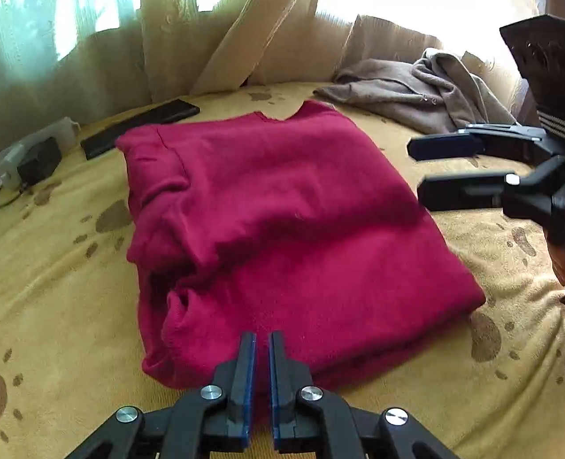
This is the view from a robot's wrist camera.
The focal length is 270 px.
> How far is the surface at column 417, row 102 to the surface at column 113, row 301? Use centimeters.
Estimated: 45.9 cm.
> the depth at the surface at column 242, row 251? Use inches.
5.7 in or so.
